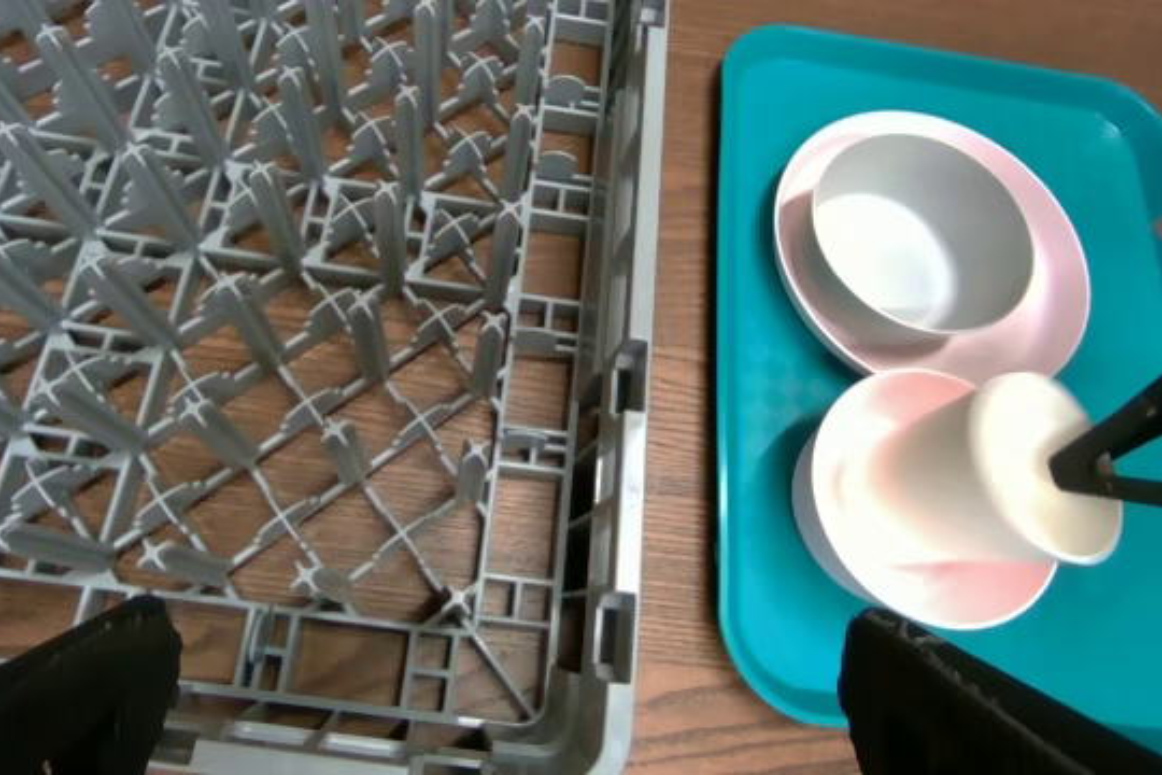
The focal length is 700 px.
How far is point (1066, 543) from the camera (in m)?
0.268
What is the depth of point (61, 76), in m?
0.319
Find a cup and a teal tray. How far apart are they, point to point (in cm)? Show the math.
Cup: at (919, 224), depth ≈ 41.4 cm
Teal tray: at (1100, 646), depth ≈ 35.1 cm
Offset across the image ≈ 23.5 cm
Depth offset = 41.4 - 35.1 = 6.3 cm
Distance = √(offset across the image² + depth offset²) = √(23.5² + 6.3²) = 24.3 cm
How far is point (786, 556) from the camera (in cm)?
34.9
